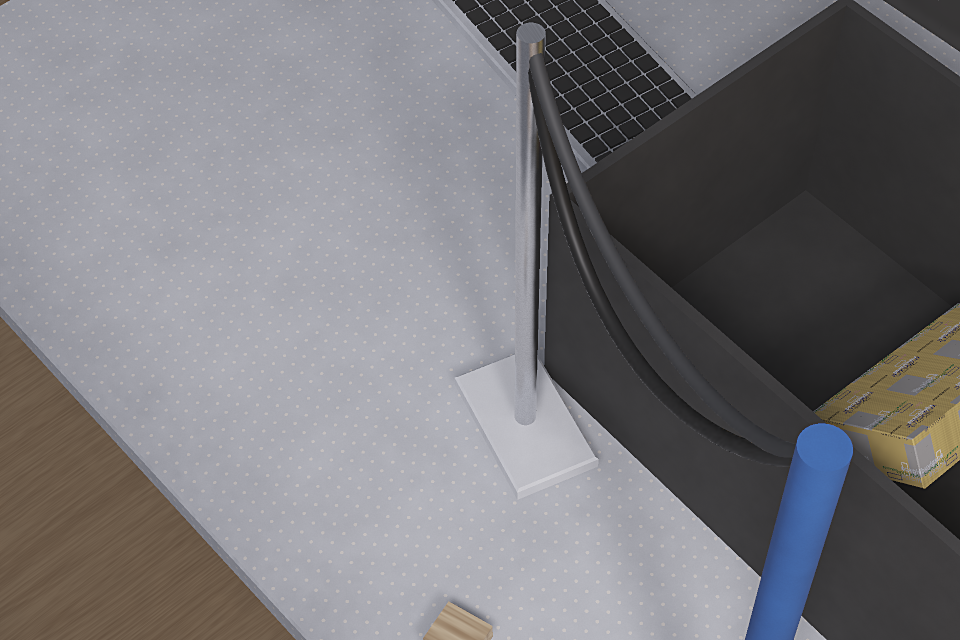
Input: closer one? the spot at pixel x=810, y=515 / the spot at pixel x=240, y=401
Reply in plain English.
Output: The spot at pixel x=810, y=515, I think.
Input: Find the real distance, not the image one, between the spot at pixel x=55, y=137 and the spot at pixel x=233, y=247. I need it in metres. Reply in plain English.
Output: Estimated: 0.21m.
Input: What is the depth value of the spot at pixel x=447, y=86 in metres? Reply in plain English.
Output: Estimated at 1.55m.
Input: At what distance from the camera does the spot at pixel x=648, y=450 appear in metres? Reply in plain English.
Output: Close to 1.29m.
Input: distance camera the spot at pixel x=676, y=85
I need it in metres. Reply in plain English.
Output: 1.52m or so.
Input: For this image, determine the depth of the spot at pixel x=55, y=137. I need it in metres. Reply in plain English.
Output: Depth: 1.52m.
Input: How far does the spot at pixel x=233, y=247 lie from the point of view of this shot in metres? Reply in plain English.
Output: 1.44m or so.
